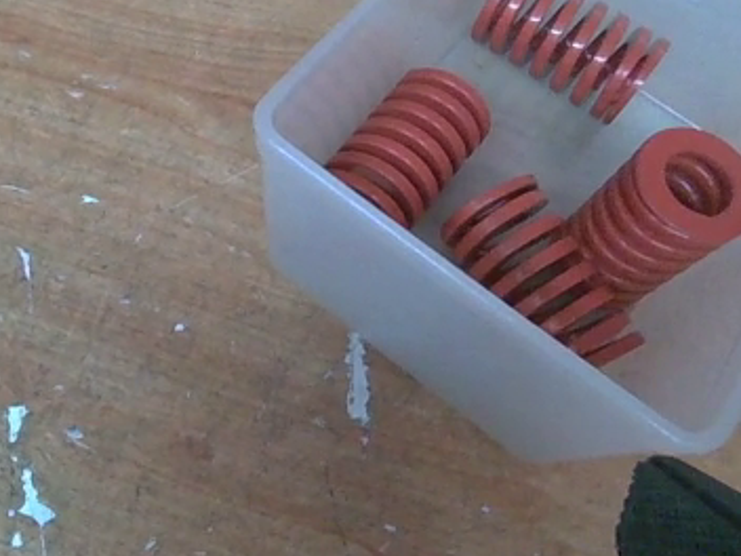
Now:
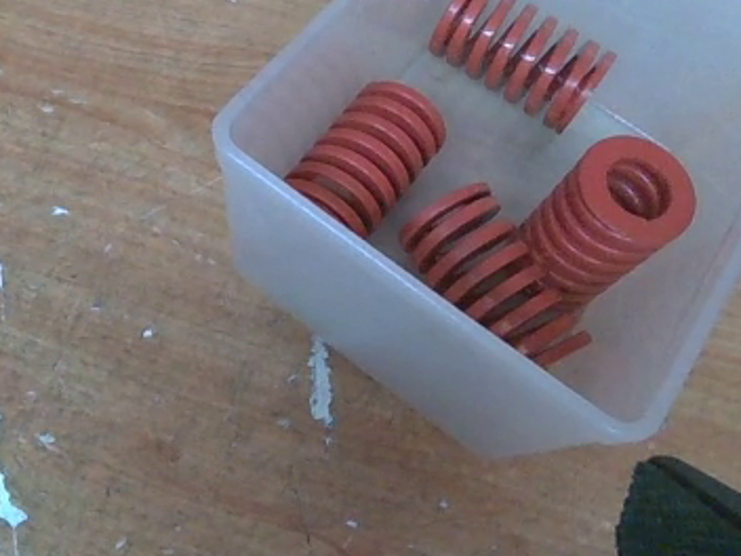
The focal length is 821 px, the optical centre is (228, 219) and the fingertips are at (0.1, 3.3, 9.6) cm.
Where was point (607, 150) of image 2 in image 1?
[664, 143]
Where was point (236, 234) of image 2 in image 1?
[273, 225]
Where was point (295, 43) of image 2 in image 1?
[337, 29]
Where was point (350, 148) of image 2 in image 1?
[391, 137]
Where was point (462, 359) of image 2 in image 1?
[507, 357]
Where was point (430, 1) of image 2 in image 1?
out of view
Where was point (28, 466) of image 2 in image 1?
[56, 463]
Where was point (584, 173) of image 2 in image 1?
[639, 167]
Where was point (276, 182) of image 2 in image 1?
[319, 171]
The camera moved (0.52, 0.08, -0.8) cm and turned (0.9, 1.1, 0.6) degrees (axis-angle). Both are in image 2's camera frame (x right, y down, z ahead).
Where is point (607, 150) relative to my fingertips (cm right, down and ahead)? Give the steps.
Same point in image 1: (664, 143)
Lens distortion: small
Corrected for the turn = (664, 143) rotated by (-0.9, -1.1, -0.6) degrees = (643, 152)
Shift in x = 643 − 607 = 36 px
Pixels from centre = 643 − 228 = 415 px
Depth = (focal length × move right − pixels from centre × move ahead) ÷ shift = (821 × 0.52 − 415 × (-0.8)) ÷ 36 = (426.92 − (-332)) ÷ 36 = 758.92 ÷ 36 = 21.1 cm
Right of the camera = (x − centre x) × depth ÷ focal length = (607 − 228) × 21.1 ÷ 821 = 9.7 cm
Down from the camera = (y − centre y) × depth ÷ focal length = (150 − 219) × 21.1 ÷ 821 = -1.8 cm
Offset = (right, down, depth) − fingertips = (9.7, -1.8, 21.1) − (0.1, 3.3, 9.6) = (9.6, -5.1, 11.5) cm
Would the fingertips close on that exact spot? no
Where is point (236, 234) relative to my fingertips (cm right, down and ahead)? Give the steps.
Same point in image 1: (273, 225)
Lens distortion: small
Corrected for the turn = (273, 225) rotated by (-0.9, -1.1, -0.6) degrees = (257, 237)
Shift in x = 257 − 236 = 21 px
Pixels from centre = 257 − 228 = 29 px
Depth = (focal length × move right − pixels from centre × move ahead) ÷ shift = (821 × 0.52 − 29 × (-0.8)) ÷ 21 = (426.92 − (-23.2)) ÷ 21 = 450.12 ÷ 21 = 21.4 cm
Right of the camera = (x − centre x) × depth ÷ focal length = (236 − 228) × 21.4 ÷ 821 = 0.2 cm
Down from the camera = (y − centre y) × depth ÷ focal length = (234 − 219) × 21.4 ÷ 821 = 0.4 cm
Offset = (right, down, depth) − fingertips = (0.2, 0.4, 21.4) − (0.1, 3.3, 9.6) = (0.1, -2.9, 11.8) cm
Would the fingertips close on that exact spot? no
